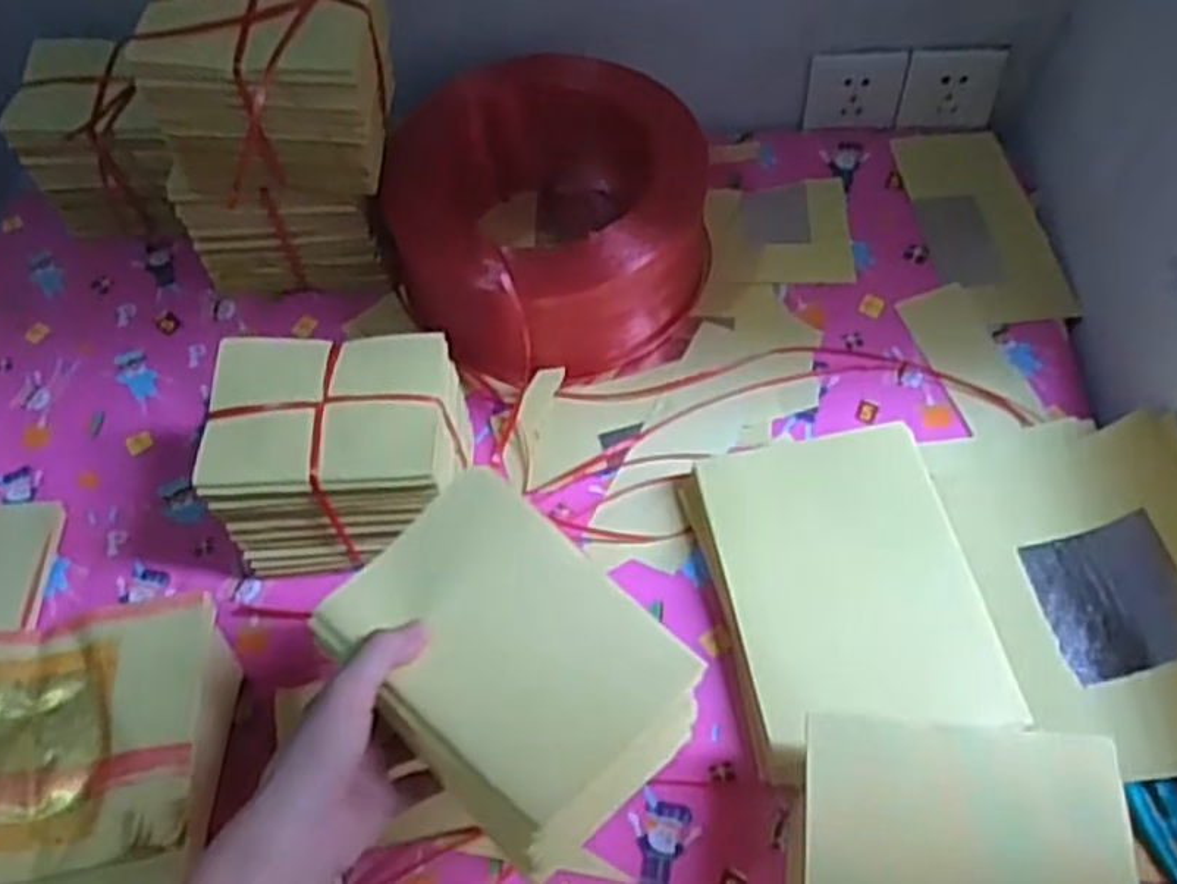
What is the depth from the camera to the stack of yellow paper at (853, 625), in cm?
68.0
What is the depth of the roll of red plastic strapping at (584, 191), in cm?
81.8
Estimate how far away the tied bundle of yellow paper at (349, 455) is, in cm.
71.6
